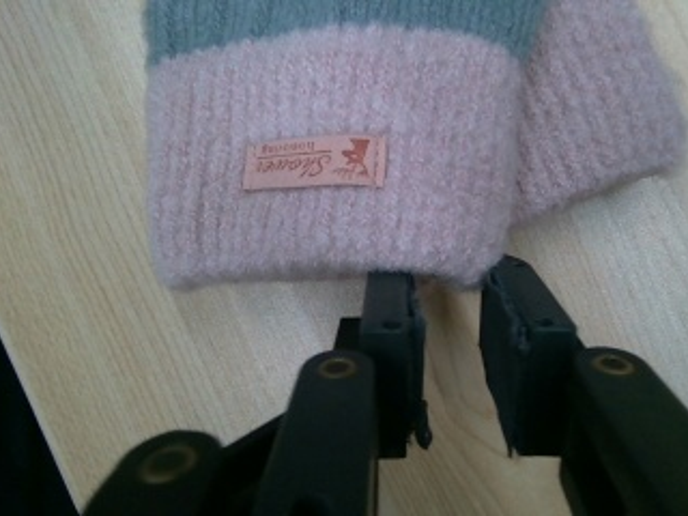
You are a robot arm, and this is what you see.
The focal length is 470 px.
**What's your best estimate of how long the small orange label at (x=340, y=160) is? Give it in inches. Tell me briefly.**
around 1.2 inches

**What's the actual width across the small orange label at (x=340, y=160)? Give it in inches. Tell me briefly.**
My estimate is 0.4 inches.

